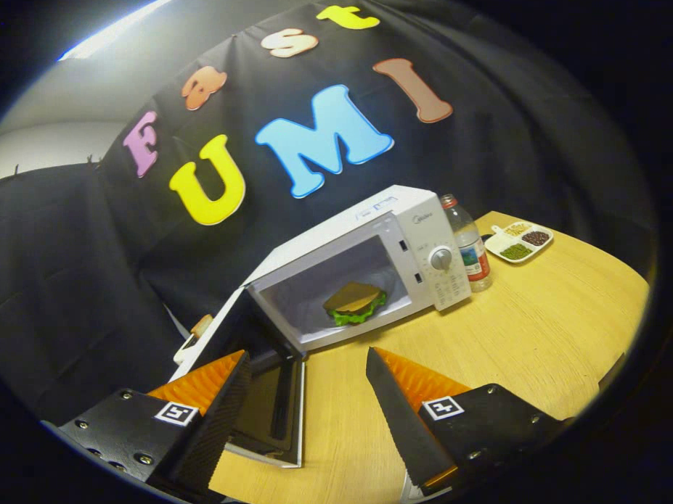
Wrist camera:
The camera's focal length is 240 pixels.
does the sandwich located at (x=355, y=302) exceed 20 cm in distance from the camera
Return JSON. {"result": true}
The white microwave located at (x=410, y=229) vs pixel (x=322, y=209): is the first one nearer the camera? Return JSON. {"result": true}
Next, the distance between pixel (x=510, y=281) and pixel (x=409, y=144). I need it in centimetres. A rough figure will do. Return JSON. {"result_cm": 49}
